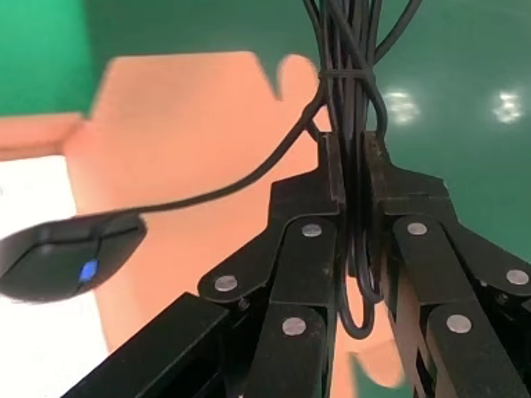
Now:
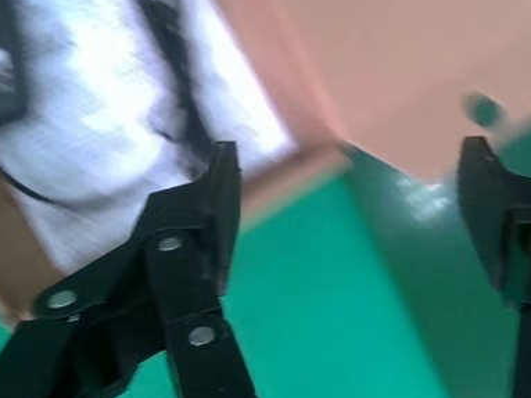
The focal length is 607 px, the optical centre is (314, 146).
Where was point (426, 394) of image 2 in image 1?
out of view
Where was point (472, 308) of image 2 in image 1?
out of view
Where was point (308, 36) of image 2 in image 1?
hidden
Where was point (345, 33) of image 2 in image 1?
hidden
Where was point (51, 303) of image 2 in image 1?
on the gripper
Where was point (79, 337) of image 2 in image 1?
on the gripper
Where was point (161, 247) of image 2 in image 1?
on the gripper
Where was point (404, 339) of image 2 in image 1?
out of view
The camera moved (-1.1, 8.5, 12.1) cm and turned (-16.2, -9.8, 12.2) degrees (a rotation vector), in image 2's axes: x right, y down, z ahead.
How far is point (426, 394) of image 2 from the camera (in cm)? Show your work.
Same point in image 1: out of view, so can't triangulate
Depth by eye: about 38.2 cm
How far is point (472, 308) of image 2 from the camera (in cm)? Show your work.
Same point in image 1: out of view, so can't triangulate
Depth by eye: about 41.2 cm
